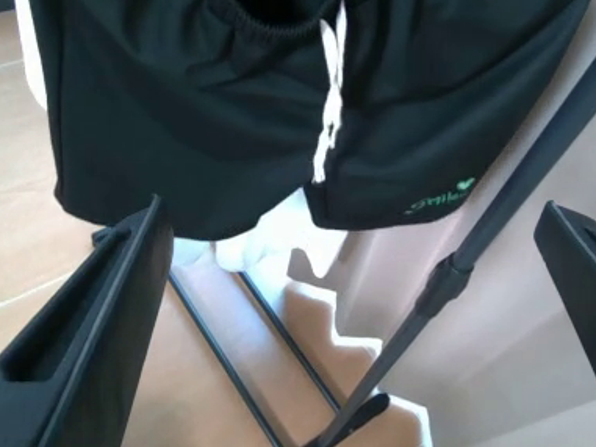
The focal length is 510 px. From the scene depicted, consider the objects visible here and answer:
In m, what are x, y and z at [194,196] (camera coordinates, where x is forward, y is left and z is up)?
(0.649, 0.130, 0.034)

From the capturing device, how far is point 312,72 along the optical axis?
498 mm

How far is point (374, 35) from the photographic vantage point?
18.78 inches

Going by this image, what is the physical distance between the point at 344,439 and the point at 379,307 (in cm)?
33.2

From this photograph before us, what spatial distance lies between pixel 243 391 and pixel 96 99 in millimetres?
833

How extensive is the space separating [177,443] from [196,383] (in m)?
0.137

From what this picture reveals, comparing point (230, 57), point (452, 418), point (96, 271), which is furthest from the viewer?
point (452, 418)

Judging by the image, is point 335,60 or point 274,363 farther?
point 274,363

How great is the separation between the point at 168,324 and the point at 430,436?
0.703 m

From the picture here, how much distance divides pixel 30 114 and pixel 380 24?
143.5cm

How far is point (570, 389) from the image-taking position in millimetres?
738

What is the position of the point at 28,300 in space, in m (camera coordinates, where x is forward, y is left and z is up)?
(1.238, 0.652, -0.189)

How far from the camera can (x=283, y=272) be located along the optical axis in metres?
1.395

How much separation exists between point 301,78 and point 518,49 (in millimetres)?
213

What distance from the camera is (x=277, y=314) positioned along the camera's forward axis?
1.315 metres

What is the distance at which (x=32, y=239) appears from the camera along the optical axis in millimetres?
1337

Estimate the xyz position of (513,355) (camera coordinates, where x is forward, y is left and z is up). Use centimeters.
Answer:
(83.2, -36.8, -22.5)

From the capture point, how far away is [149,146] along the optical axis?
0.589m

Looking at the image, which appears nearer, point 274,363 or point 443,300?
point 443,300

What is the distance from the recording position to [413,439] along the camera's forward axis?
1.180 metres

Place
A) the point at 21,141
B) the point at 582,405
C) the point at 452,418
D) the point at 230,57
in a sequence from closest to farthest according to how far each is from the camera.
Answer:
the point at 230,57
the point at 582,405
the point at 452,418
the point at 21,141

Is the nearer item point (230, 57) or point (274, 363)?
point (230, 57)

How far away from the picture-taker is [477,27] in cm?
46.7
